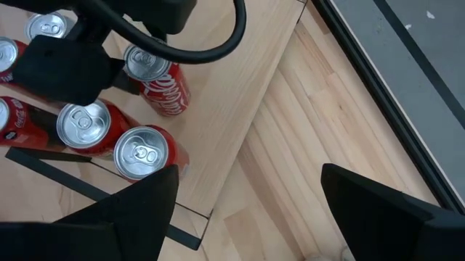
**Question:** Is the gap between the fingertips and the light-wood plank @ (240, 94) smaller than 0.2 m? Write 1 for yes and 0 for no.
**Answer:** 0

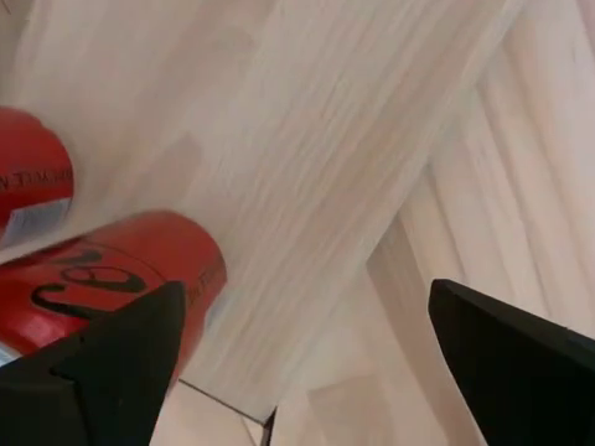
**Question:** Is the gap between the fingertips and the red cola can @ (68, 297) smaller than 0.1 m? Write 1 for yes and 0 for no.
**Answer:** 1

